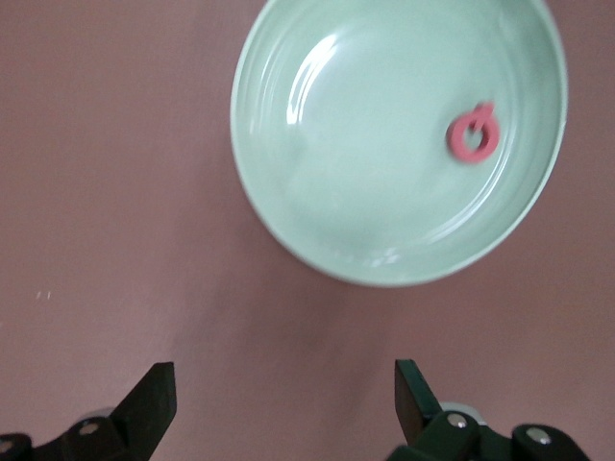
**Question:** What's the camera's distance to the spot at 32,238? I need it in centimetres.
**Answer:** ~24.2 cm

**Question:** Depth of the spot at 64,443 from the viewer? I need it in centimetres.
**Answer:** ~9.8 cm

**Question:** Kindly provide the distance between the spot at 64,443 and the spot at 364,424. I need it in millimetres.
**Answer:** ~246 mm

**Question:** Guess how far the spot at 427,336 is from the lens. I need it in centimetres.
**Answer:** ~27.9 cm

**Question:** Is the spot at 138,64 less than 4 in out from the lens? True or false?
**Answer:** false

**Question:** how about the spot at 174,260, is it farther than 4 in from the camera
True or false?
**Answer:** true

